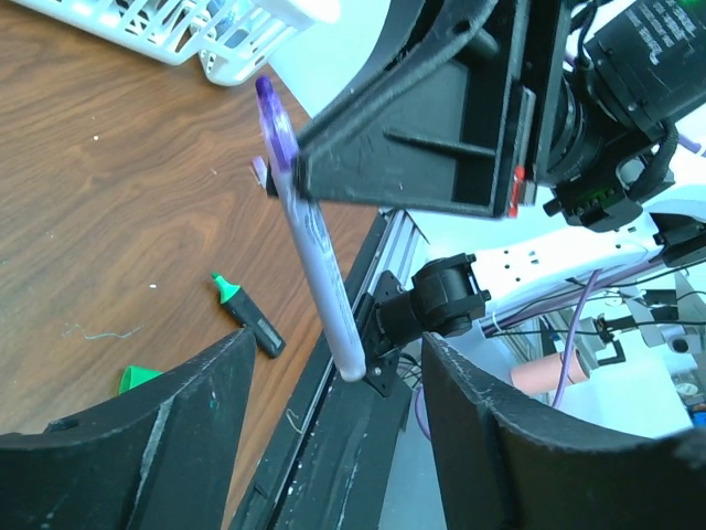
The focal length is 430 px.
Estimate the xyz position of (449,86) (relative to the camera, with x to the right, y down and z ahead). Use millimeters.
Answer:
(33, -67, 157)

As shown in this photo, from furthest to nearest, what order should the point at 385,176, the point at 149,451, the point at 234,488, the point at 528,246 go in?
1. the point at 528,246
2. the point at 234,488
3. the point at 385,176
4. the point at 149,451

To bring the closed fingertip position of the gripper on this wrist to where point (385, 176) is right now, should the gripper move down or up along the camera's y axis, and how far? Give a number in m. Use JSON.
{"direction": "up", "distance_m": 0.055}

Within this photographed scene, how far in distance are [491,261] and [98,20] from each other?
0.45 metres

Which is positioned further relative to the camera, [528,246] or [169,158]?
[528,246]

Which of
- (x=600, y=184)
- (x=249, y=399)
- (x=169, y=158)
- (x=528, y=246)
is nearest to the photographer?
(x=600, y=184)

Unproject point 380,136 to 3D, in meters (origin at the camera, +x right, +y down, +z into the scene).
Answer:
(0.006, -0.042, 0.138)

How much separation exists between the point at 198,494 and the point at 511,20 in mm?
176

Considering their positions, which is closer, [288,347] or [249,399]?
[249,399]

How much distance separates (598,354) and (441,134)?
6.369 ft

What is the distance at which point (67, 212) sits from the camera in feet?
1.05

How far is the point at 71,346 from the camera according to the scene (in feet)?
0.93

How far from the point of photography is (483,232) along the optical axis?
2.589 ft

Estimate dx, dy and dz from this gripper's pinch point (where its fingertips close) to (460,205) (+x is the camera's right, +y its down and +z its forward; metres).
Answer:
(0.046, -0.048, 0.012)

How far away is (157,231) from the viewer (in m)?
0.37

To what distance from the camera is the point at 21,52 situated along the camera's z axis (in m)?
0.34

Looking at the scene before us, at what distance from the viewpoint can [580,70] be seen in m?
0.21

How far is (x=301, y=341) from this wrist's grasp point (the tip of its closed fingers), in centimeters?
31.8

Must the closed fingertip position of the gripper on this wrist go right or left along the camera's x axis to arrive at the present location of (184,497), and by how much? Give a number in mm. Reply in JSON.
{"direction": "left", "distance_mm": 27}

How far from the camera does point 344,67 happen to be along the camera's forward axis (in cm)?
69.3

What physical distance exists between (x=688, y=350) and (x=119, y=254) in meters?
0.91

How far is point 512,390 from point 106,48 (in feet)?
1.61

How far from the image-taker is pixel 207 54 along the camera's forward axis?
50.2 centimetres

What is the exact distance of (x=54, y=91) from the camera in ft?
1.16

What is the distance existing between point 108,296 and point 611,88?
34.5cm

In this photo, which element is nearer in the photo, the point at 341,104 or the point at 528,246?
the point at 341,104

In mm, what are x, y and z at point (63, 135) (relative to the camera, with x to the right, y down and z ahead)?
(-239, -107, 343)
